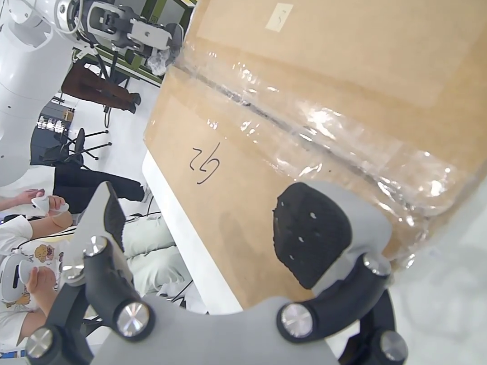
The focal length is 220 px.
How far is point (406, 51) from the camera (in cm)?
9.0
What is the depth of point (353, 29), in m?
0.110
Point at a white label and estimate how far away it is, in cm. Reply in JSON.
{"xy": [280, 15], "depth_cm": 14.9}
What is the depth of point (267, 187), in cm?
14.3
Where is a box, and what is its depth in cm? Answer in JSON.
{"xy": [366, 67], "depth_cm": 10.3}
